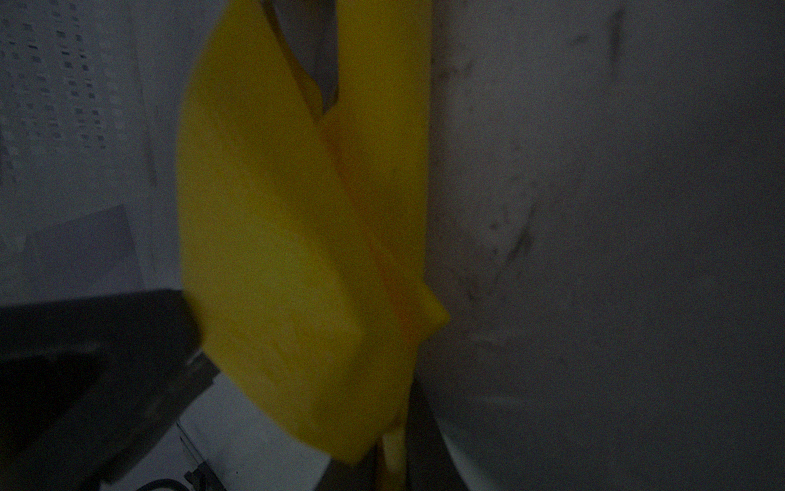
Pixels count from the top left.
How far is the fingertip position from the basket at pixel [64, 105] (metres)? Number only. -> 0.339
